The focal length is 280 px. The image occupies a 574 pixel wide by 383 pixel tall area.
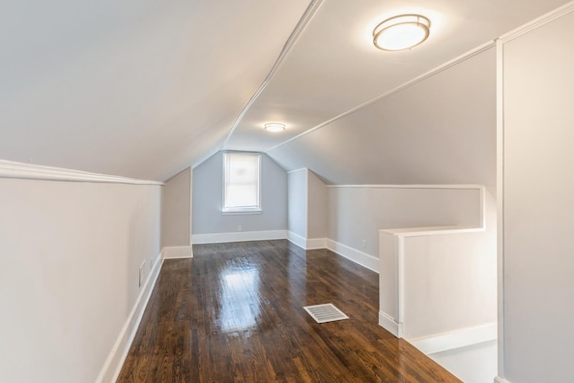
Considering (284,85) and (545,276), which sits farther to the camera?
(284,85)

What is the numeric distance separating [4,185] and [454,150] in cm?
284

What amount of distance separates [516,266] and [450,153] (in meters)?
1.23

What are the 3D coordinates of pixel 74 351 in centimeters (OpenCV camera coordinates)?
(-94, 71, 128)

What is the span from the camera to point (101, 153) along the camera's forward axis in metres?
1.22

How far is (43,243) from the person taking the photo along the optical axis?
102 cm

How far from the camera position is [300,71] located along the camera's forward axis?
206 centimetres

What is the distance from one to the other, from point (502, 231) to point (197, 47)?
74.8 inches

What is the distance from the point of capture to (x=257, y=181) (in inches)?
268

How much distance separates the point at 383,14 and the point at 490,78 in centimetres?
89

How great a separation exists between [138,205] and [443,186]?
3203 millimetres

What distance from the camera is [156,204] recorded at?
4.05 meters

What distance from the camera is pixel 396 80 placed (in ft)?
7.10

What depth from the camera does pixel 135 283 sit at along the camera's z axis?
2.65 m

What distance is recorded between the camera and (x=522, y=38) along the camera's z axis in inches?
59.7

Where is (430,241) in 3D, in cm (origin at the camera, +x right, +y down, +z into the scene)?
(127, 44, 253)

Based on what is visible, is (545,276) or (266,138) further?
(266,138)

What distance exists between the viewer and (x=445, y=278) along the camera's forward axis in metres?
2.58

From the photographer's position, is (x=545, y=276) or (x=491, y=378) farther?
(x=491, y=378)

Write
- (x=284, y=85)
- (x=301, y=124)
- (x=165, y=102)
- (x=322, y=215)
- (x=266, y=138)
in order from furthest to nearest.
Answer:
(x=322, y=215)
(x=266, y=138)
(x=301, y=124)
(x=284, y=85)
(x=165, y=102)

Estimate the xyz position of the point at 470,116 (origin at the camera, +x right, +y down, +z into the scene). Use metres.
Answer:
(1.33, -0.55, 2.06)

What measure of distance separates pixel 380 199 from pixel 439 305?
190 centimetres

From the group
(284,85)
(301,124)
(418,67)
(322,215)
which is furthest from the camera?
(322,215)
